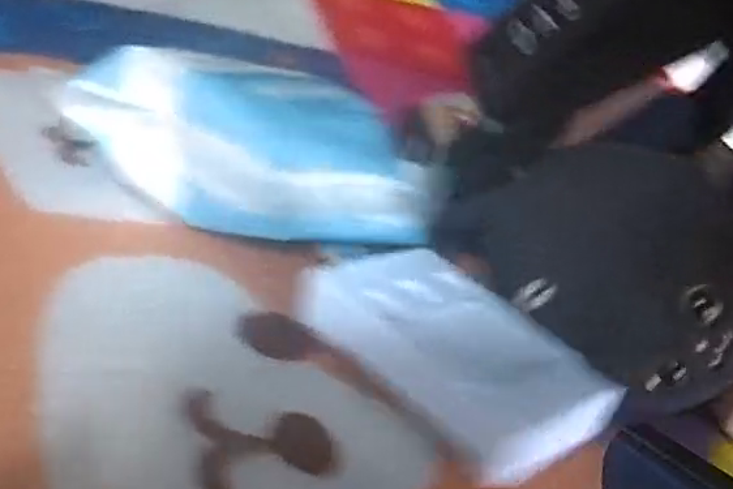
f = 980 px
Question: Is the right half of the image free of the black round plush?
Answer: no

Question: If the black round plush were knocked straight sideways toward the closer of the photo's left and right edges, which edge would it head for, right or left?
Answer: right

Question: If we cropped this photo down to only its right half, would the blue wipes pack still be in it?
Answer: no

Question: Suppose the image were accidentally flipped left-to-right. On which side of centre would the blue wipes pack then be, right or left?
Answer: right

